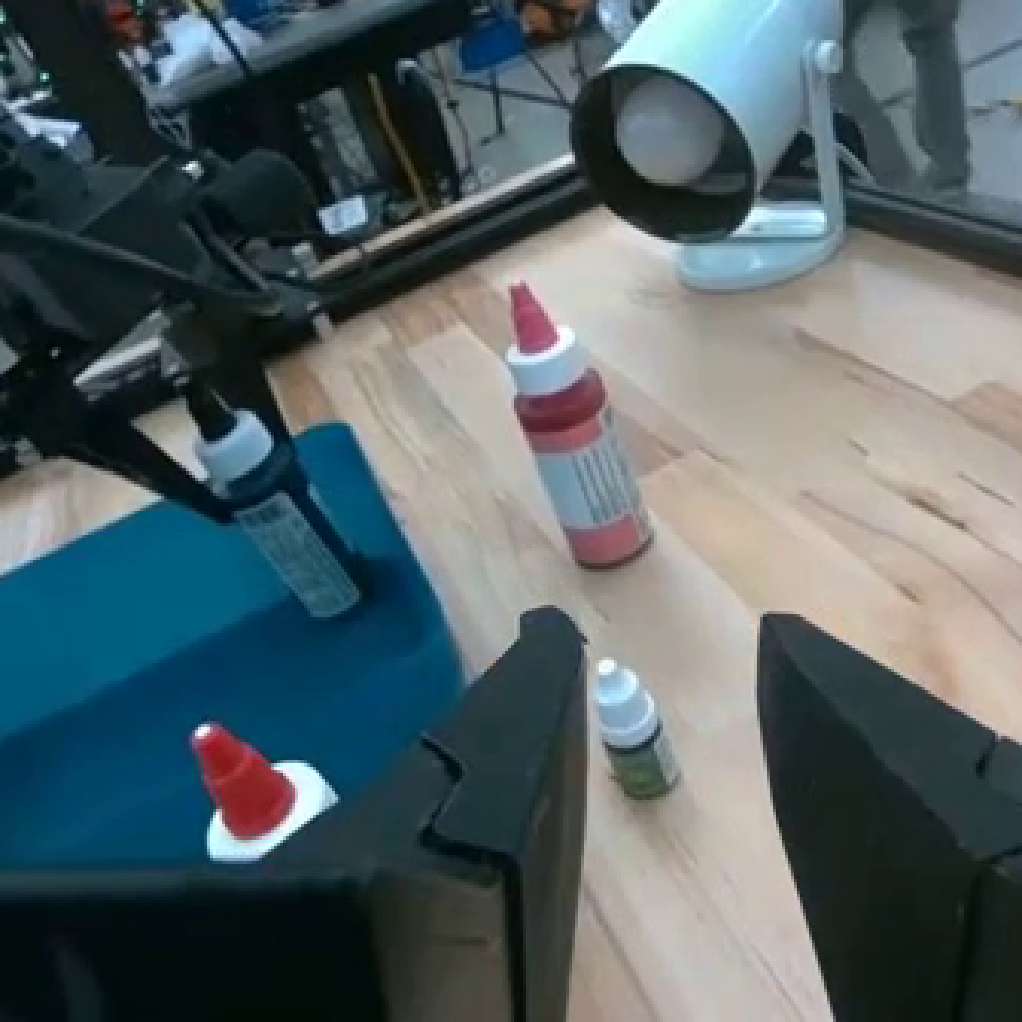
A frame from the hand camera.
> If the red-tipped bottle at x=564, y=412 tows the red cap at x=253, y=795 behind it, which way is the pair heading in the image, left or right?
A: right
B: left
A
> If the camera pans right, will the red cap at x=253, y=795 drift toward the middle of the frame?
A: yes
B: no
B
> Cropping slivers off the image's lower edge, which object is lost sooner, the red cap at x=253, y=795 or the red-tipped bottle at x=564, y=412?
A: the red cap
B: the red-tipped bottle
A
